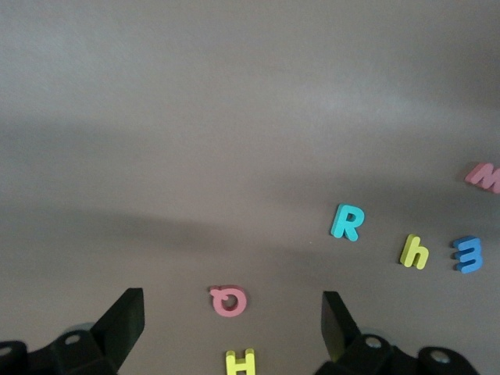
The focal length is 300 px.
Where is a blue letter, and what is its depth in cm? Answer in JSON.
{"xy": [349, 216], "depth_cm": 29.7}
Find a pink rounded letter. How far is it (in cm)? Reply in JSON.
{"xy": [221, 293], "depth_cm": 29.7}
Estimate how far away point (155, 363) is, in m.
0.315
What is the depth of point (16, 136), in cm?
25.5
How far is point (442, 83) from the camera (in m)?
0.278
